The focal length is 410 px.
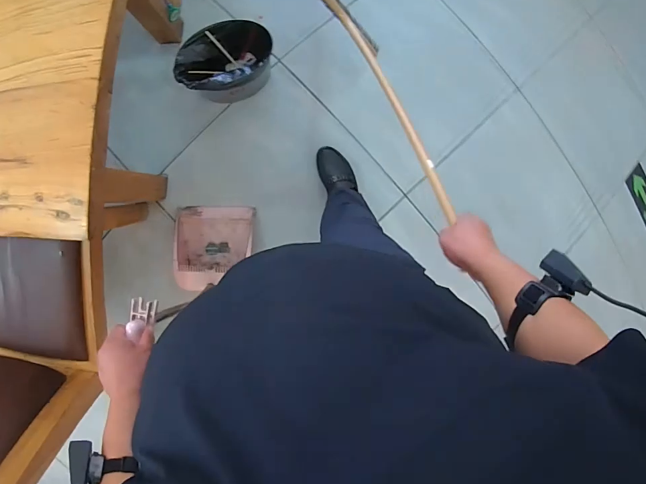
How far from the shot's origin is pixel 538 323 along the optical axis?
389mm

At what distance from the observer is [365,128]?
1325 mm

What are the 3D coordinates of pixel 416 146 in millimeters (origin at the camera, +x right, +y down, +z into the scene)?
(169, -173, 714)

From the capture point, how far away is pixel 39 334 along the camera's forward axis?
2.708 ft

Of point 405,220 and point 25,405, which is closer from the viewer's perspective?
point 25,405

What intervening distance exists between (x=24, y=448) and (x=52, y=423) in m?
0.099

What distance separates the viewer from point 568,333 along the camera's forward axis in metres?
0.357

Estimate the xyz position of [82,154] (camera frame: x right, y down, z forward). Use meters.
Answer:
(-0.354, -0.134, 0.526)

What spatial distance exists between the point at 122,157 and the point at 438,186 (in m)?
1.062

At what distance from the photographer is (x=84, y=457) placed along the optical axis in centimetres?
36.4

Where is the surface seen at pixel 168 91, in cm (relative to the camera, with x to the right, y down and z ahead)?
(-49.6, -49.4, 121.0)

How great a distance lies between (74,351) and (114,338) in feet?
1.565

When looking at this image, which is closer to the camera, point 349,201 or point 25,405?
point 25,405

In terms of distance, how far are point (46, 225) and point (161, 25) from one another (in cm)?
80.0

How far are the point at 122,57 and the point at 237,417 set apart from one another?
1.314m

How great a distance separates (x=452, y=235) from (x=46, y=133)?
62.5cm

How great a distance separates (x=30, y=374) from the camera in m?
0.782

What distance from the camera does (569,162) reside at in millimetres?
1396

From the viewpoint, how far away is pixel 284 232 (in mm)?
1330

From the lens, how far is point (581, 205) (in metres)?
1.437
